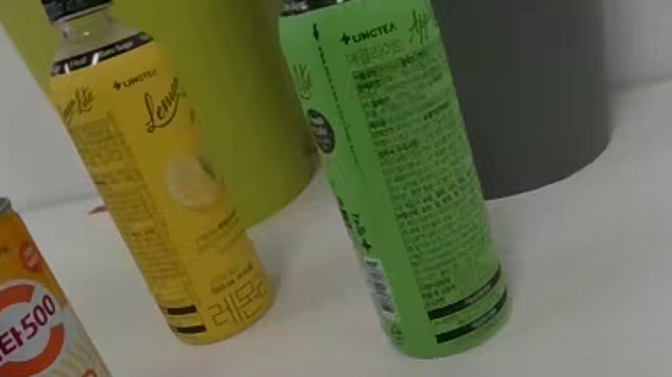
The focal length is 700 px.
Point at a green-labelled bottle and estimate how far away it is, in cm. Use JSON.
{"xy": [395, 142], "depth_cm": 27.4}
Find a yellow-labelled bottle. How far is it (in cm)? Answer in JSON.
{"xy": [156, 179], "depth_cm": 35.2}
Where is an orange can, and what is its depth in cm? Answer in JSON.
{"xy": [32, 356], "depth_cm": 25.6}
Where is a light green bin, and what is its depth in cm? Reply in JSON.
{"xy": [209, 55], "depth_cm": 48.3}
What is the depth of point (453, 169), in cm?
29.0
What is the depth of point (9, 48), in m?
0.67
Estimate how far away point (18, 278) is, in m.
0.25
